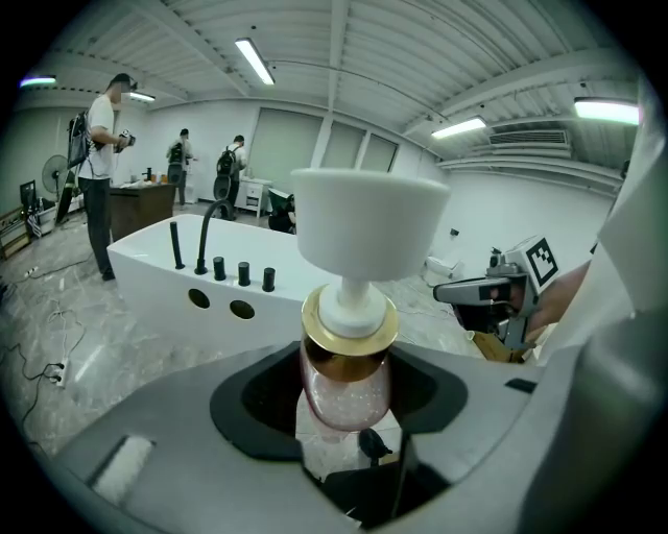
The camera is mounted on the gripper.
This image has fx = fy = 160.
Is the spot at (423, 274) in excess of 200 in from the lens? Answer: No
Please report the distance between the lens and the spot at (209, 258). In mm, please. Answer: 633 mm
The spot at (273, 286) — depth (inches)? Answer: 23.2 in
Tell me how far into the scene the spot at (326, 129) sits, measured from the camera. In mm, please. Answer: 2926 mm
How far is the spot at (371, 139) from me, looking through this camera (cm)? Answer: 311.7 cm
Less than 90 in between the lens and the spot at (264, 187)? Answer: No
